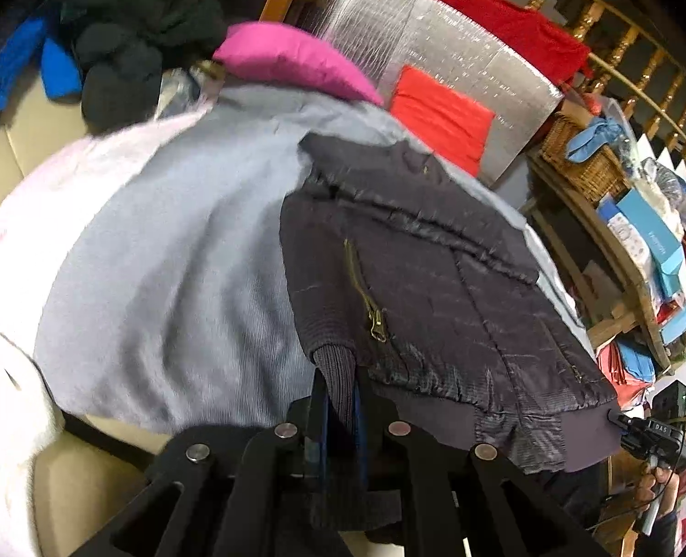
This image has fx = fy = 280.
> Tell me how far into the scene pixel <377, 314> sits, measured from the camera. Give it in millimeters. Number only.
268
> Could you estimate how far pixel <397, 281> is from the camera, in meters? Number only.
0.317
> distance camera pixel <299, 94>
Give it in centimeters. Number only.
53.1
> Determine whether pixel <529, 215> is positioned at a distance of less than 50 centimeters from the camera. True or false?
False.
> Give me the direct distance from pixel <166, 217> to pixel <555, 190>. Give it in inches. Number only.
46.6
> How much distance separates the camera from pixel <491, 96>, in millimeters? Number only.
814
